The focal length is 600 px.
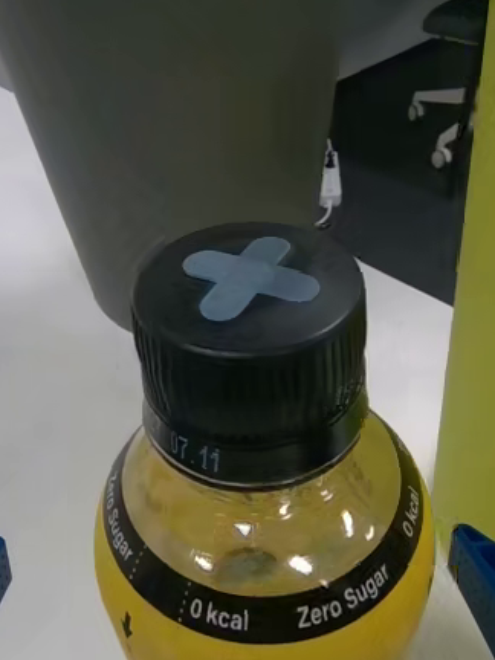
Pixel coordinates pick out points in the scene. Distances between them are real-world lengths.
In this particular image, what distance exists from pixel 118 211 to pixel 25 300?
14.6 centimetres

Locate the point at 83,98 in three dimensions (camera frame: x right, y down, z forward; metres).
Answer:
(-0.075, -0.105, 0.278)

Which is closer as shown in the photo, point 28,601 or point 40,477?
point 28,601

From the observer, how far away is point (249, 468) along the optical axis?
0.255 ft

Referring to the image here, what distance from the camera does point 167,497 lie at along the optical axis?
8.7cm

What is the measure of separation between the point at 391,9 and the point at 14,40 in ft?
9.72

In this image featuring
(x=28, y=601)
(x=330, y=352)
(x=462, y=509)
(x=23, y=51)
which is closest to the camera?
(x=330, y=352)

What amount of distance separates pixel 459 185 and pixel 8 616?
210.0 cm

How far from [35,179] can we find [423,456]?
1.461 feet

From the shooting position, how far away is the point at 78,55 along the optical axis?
10.36 inches

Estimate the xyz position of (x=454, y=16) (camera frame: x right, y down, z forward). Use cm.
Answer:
(66.2, -100.2, 199.9)

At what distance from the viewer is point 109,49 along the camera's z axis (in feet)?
0.85

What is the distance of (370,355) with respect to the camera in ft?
1.21

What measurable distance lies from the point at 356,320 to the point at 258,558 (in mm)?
38

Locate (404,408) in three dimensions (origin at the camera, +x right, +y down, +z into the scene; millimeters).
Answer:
(87, 44, 335)

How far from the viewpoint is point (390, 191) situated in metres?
2.09

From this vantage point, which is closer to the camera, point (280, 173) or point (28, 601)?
point (28, 601)

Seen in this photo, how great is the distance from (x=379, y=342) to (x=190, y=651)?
0.31m

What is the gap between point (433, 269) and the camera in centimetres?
173.8

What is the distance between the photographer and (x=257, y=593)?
8.3 cm

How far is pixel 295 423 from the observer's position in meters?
0.07

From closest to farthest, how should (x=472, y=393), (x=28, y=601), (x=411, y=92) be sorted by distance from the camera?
(x=472, y=393) < (x=28, y=601) < (x=411, y=92)
